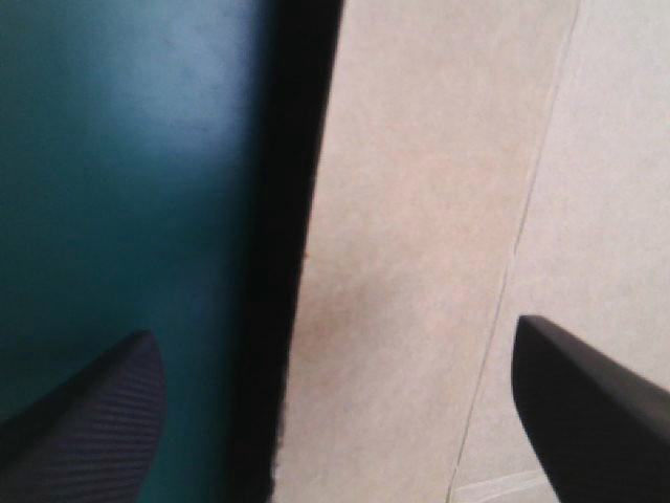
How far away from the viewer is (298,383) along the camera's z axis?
13.2cm

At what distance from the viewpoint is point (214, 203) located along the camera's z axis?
136 millimetres

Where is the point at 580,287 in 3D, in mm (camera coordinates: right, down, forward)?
(103, 26, 215)

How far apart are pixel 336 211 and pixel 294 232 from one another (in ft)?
0.092

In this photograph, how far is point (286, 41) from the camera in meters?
0.131

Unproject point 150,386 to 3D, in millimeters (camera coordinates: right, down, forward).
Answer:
(-38, 34, 110)

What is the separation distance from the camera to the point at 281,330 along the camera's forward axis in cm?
15.6

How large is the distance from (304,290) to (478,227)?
0.069 metres

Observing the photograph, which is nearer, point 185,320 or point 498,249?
point 185,320

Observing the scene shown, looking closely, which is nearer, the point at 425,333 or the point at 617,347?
the point at 425,333

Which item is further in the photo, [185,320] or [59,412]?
[185,320]

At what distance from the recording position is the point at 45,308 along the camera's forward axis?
127 mm

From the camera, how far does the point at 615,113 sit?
0.630ft

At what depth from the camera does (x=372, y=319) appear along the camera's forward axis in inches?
5.66

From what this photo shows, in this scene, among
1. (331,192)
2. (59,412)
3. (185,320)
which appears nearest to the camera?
(59,412)

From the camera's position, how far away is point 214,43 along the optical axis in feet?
0.407

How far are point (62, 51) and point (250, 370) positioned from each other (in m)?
0.098

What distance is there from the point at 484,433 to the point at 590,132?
0.416ft

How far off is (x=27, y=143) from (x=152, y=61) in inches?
1.28

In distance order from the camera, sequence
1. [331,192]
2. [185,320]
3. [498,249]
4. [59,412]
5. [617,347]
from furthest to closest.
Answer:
[617,347] → [498,249] → [185,320] → [331,192] → [59,412]

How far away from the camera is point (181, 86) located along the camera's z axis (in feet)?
0.407

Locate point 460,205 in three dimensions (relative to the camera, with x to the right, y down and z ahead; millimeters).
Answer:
(39, -6, 156)

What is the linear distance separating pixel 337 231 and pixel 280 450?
6.0 centimetres
